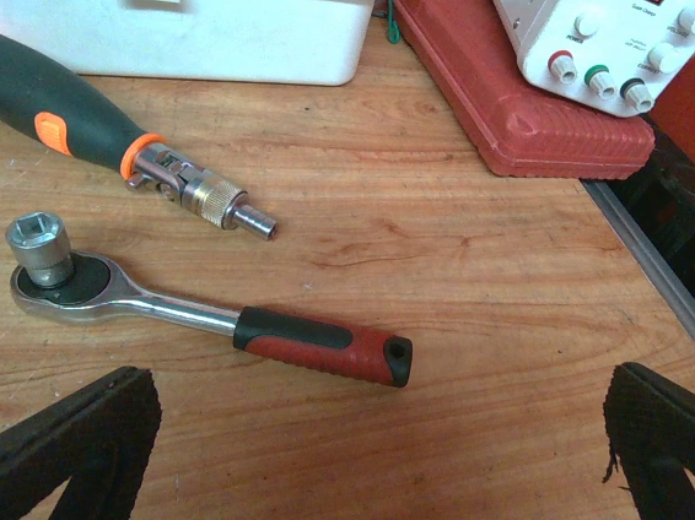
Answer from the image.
Aligning the TCP with the screwdriver @ [38, 96] requires a shift to the left.
To be level with the screwdriver @ [38, 96], the gripper must still advance fourteen centimetres.
